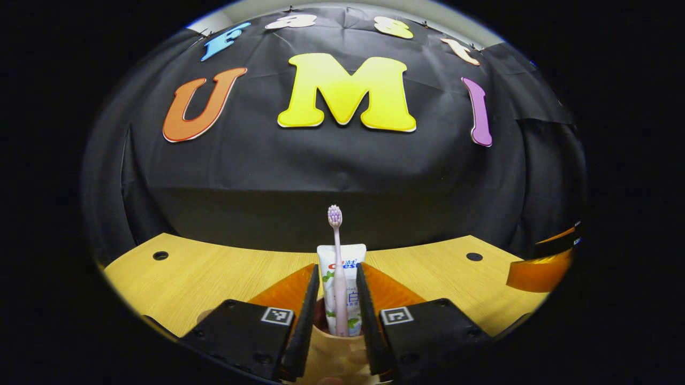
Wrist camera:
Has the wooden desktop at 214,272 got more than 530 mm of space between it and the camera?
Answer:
No.
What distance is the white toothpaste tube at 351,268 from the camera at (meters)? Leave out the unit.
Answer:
0.140
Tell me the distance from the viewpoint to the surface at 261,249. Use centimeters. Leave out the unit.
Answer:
36.8
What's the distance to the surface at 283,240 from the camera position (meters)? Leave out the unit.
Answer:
0.373
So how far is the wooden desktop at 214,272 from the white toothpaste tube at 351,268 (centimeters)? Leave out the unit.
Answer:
29.6
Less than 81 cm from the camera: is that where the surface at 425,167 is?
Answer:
Yes.
